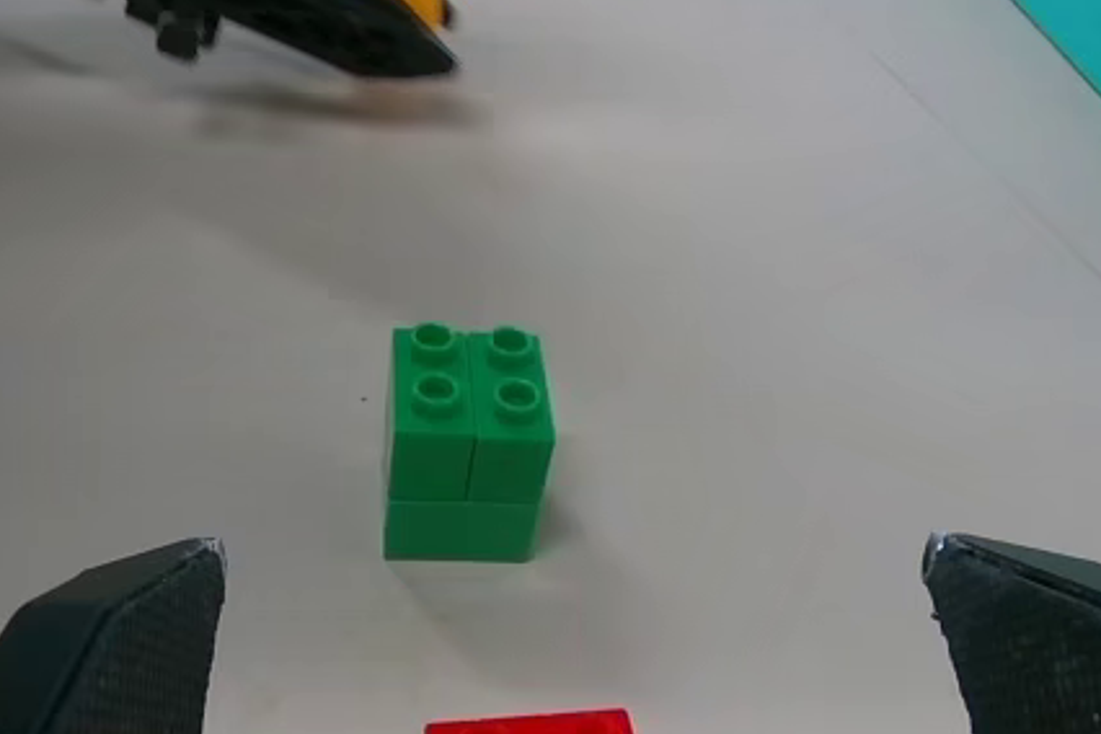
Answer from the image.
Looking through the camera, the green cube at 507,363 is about 20cm away.
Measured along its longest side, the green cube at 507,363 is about 4cm.
